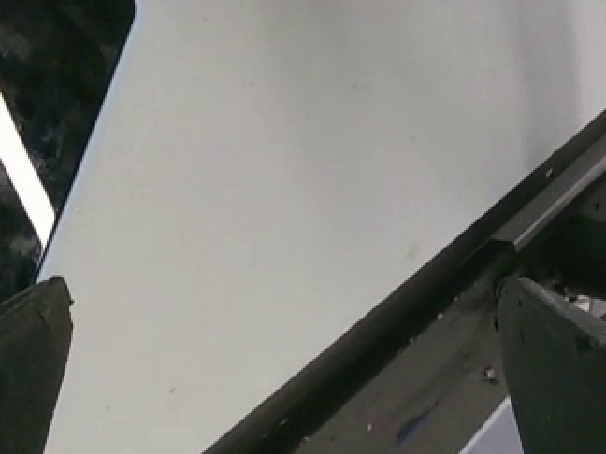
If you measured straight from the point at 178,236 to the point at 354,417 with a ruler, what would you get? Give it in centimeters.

Estimated: 18.2 cm.

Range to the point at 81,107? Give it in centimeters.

That's 28.2 cm.

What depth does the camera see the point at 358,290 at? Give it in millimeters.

The point at 358,290 sits about 436 mm away.

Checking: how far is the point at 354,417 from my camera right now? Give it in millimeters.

Maybe 449 mm.

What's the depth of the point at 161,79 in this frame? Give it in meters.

It's about 0.315 m away.

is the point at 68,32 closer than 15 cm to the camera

No.

